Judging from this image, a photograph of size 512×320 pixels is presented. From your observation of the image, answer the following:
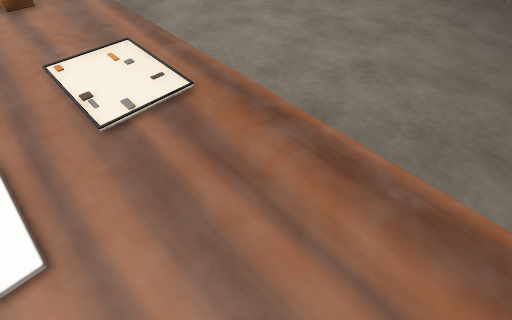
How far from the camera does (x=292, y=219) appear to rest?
0.24 m

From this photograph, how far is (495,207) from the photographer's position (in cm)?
124.3

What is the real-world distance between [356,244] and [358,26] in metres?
2.80

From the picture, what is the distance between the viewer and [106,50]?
411 mm

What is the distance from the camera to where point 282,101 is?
34.6 centimetres

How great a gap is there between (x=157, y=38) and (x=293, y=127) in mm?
305

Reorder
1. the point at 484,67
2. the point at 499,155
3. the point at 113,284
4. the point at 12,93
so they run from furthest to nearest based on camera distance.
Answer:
the point at 484,67 > the point at 499,155 > the point at 12,93 > the point at 113,284

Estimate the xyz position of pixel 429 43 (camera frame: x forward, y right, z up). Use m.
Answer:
(2.319, 1.525, 1.024)

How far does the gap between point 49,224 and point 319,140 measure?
272 millimetres

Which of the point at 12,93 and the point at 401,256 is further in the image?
the point at 12,93

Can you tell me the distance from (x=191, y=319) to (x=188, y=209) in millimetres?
88

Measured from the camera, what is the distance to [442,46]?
7.507 feet

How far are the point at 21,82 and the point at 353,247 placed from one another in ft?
1.51

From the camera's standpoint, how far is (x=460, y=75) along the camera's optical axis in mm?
1983

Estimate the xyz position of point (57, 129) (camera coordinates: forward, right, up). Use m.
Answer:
(0.302, -0.227, 0.035)

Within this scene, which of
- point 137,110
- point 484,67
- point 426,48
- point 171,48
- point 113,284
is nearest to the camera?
point 113,284

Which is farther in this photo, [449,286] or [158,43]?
[158,43]

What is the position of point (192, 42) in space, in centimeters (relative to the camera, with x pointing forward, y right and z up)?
(222.2, -53.5, 99.0)

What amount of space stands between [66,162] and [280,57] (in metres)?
2.04

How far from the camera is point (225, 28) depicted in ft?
7.91

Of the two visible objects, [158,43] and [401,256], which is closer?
[401,256]

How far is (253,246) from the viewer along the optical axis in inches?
8.61

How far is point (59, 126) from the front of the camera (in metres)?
0.30
